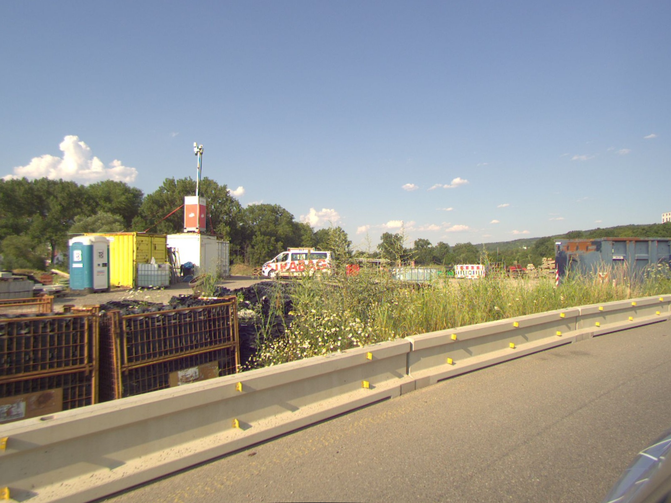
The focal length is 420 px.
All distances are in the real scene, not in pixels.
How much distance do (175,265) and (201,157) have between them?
26.2 ft

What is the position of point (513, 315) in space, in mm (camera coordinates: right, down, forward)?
(2793, 976, 6719)

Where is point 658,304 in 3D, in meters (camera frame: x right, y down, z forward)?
(6.51, 1.03, 8.72)

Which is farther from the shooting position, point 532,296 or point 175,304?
point 532,296

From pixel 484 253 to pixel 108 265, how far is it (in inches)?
710

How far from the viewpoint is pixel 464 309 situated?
701 cm

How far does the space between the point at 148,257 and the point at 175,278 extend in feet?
7.09

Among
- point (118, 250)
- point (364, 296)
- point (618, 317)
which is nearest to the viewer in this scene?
point (364, 296)

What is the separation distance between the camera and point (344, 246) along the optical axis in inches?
220

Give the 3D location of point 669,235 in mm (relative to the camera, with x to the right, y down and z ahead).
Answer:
(12449, -577, 16108)

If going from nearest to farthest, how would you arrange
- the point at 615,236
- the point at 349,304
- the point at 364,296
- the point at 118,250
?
the point at 364,296 → the point at 349,304 → the point at 615,236 → the point at 118,250

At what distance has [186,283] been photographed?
22.5 metres

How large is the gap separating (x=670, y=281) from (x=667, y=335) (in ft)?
14.0

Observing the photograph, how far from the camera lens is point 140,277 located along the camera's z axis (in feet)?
62.8

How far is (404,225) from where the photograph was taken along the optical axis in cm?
500

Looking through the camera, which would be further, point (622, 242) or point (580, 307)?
point (622, 242)

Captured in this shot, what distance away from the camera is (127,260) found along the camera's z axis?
19.3m

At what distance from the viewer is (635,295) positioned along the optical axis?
29.1 ft

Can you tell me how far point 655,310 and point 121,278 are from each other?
19.8 m

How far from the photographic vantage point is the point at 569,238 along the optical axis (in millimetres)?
17449

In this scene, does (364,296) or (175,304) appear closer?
(175,304)

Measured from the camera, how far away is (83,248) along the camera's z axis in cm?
1650

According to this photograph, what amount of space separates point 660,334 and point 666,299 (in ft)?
7.40
